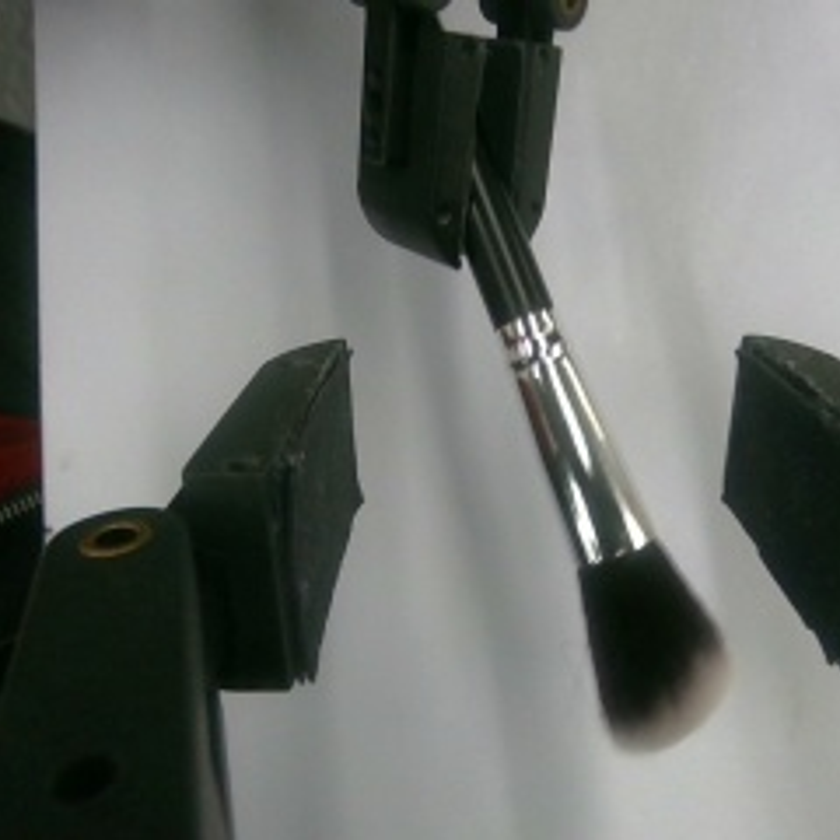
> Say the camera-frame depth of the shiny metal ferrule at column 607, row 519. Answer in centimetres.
Approximately 13.3 cm.
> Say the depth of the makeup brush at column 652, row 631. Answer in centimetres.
Approximately 12.8 cm.
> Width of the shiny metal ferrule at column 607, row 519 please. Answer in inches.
Approximately 0.4 in.
